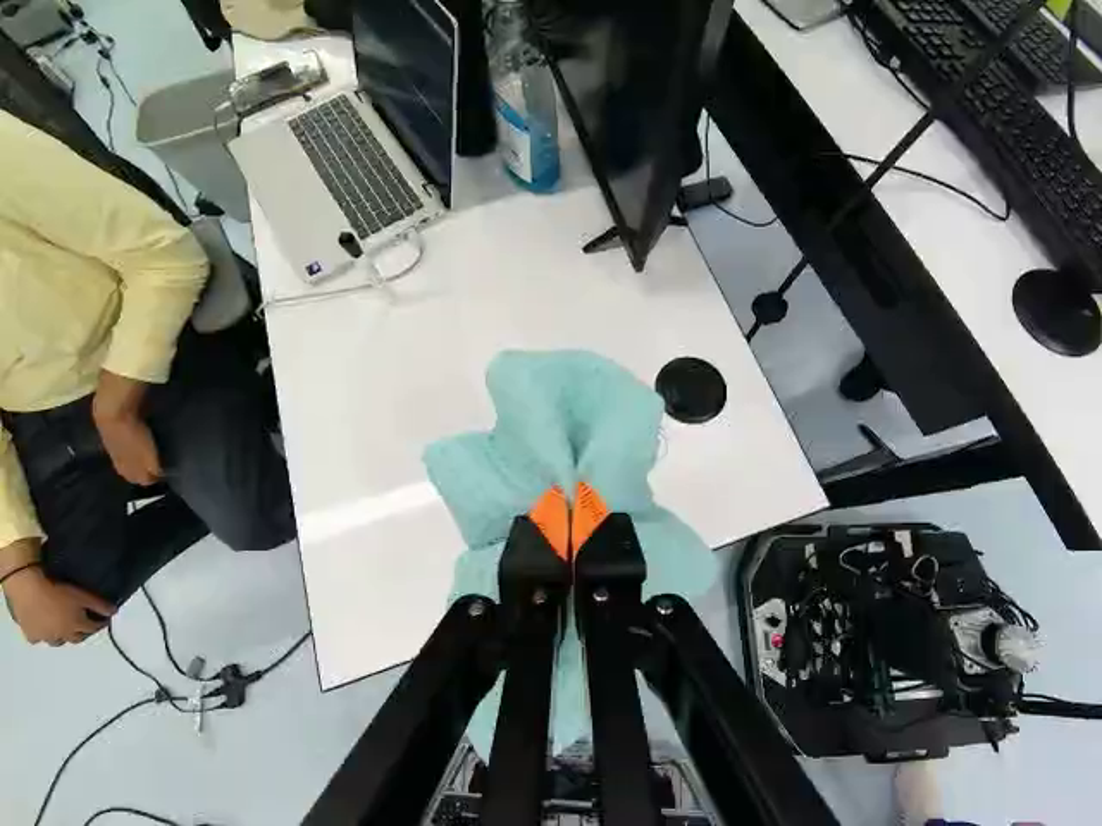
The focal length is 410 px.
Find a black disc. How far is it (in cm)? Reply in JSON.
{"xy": [691, 393], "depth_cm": 52.0}
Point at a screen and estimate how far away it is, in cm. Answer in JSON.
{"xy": [641, 112], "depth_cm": 38.2}
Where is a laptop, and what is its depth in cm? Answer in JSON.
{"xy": [357, 162], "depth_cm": 61.3}
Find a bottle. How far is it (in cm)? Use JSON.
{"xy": [529, 131], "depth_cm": 51.9}
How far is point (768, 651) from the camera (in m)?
1.030
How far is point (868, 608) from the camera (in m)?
0.984
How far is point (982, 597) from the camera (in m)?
1.001
